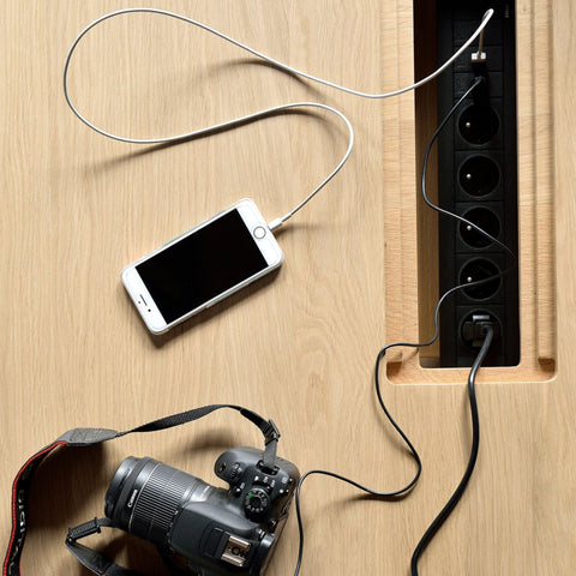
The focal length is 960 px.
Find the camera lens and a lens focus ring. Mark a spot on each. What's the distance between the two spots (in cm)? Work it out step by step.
Camera lens: at (148, 497), depth ≈ 83.0 cm
Lens focus ring: at (160, 502), depth ≈ 82.9 cm
Offset across the image ≈ 1.1 cm
Depth offset = 83.0 - 82.9 = 0.1 cm
Straight-line distance = √(offset across the image² + depth offset²) = √(1.1² + 0.1²) = 1.1 cm
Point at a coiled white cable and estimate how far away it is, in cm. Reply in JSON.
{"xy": [262, 112], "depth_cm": 88.7}
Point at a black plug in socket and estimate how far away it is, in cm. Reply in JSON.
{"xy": [479, 329], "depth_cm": 91.3}
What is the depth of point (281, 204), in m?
0.888
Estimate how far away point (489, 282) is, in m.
0.927
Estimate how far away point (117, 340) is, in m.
0.884
